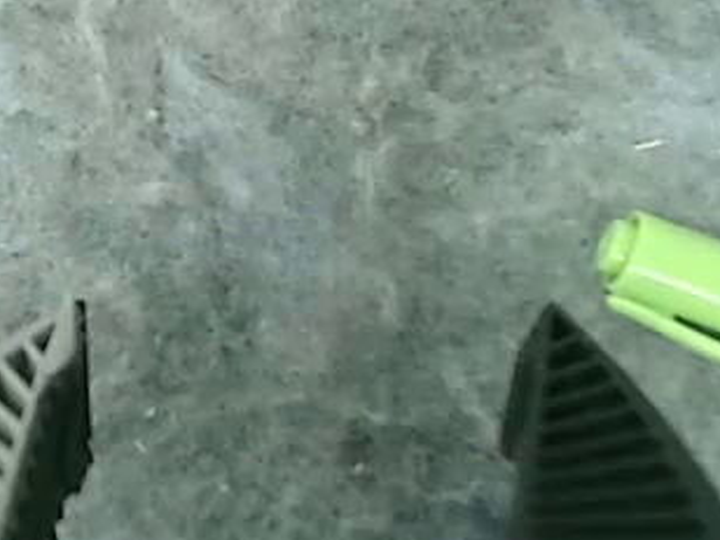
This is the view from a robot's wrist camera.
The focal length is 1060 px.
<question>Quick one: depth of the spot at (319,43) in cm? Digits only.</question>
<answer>13.0</answer>
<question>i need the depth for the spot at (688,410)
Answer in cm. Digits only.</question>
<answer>13.8</answer>
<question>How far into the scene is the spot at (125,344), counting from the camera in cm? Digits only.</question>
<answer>12.6</answer>
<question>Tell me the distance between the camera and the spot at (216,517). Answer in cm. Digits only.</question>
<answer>12.8</answer>
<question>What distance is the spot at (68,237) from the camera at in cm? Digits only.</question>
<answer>12.4</answer>
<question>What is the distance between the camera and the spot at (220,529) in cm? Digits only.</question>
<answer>12.8</answer>
